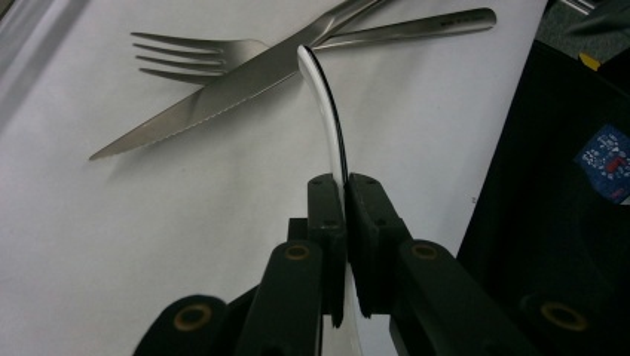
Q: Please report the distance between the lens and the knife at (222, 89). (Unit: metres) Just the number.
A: 0.148
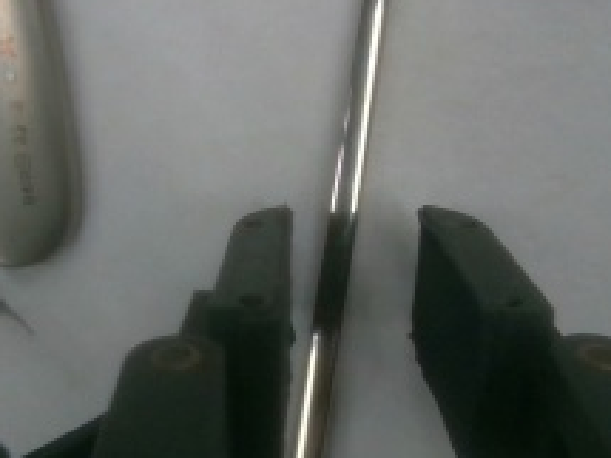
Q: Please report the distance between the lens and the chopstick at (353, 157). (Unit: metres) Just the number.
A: 0.114
